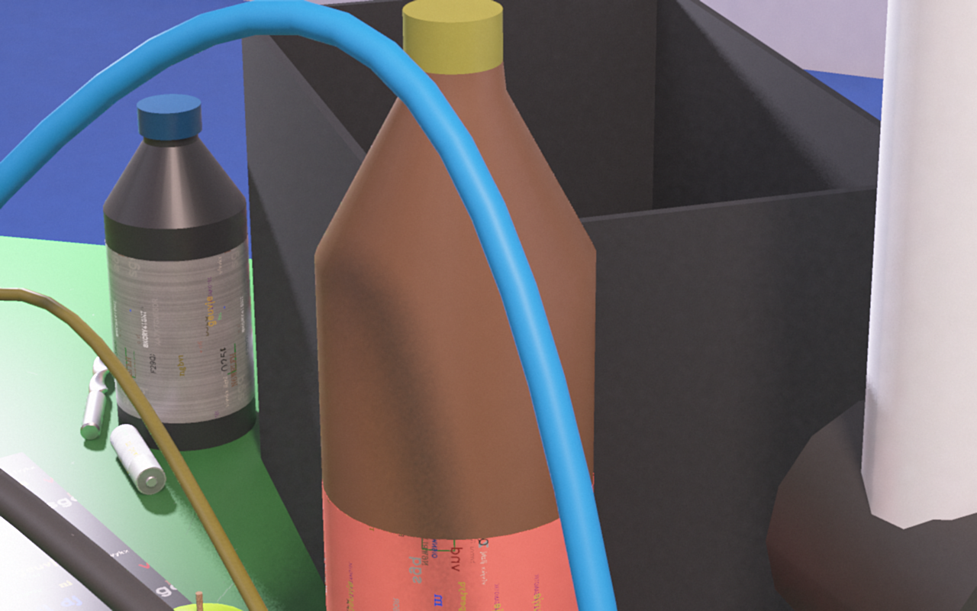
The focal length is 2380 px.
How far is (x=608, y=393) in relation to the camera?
0.832 metres

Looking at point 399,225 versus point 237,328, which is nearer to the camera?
point 399,225

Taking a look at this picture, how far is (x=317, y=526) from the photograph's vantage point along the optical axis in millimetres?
1023

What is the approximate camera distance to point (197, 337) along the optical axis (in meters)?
1.126

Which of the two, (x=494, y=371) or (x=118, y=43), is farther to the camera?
(x=118, y=43)

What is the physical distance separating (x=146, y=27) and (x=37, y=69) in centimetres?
30.9

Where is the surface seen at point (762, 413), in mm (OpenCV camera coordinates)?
(98, 39, 855)

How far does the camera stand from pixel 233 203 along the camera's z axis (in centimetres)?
112.3

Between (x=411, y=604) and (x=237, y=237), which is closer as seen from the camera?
(x=411, y=604)

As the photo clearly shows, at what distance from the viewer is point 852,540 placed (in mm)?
717

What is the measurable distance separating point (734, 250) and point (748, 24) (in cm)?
339.2

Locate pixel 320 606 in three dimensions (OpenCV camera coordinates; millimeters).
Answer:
(-71, 127, 1007)

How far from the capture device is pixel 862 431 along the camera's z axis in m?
0.742

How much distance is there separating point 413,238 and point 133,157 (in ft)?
1.447

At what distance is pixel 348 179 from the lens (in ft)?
2.912

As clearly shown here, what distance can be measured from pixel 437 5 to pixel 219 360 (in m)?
0.449

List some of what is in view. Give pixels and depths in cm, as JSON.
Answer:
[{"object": "battery", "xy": [137, 460], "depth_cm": 110.7}]

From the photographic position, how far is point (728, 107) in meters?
1.040
